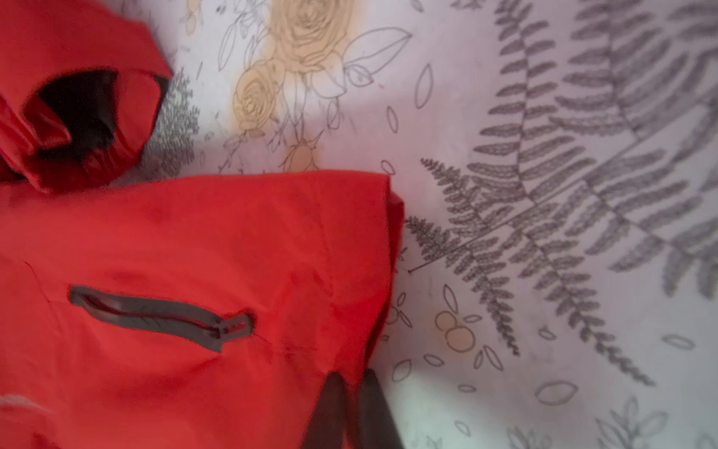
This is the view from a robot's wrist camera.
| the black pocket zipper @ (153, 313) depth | 14.5 cm. |
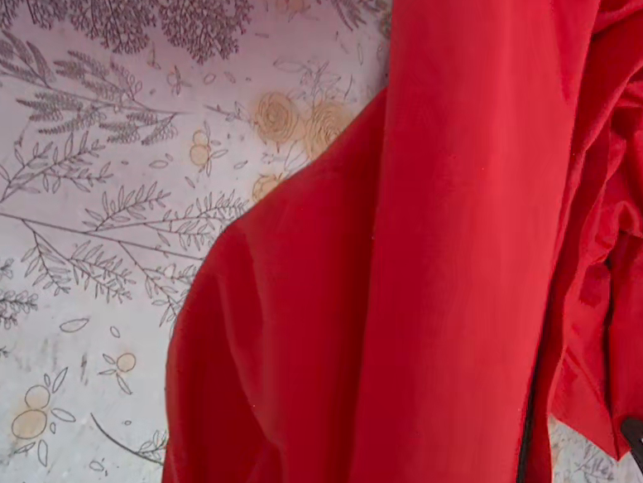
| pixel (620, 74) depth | 37.3 cm. |
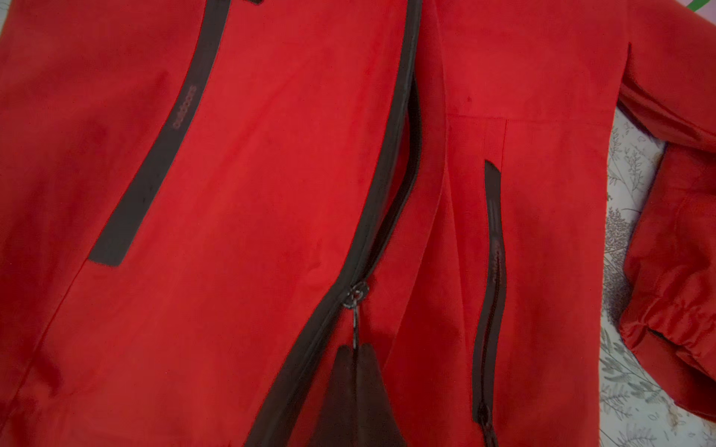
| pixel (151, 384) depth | 9.7 cm. |
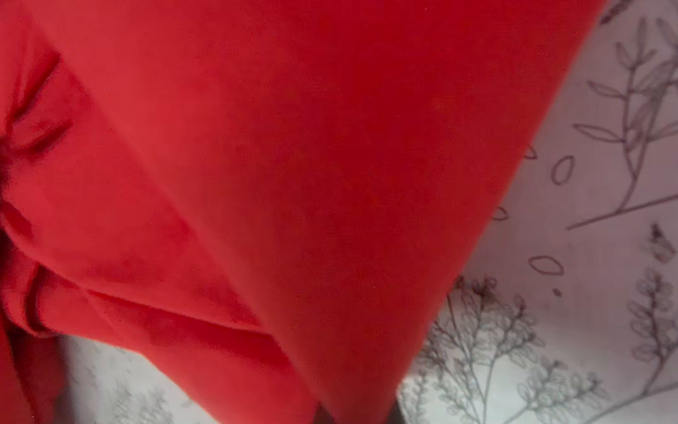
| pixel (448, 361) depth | 12.0 cm. |
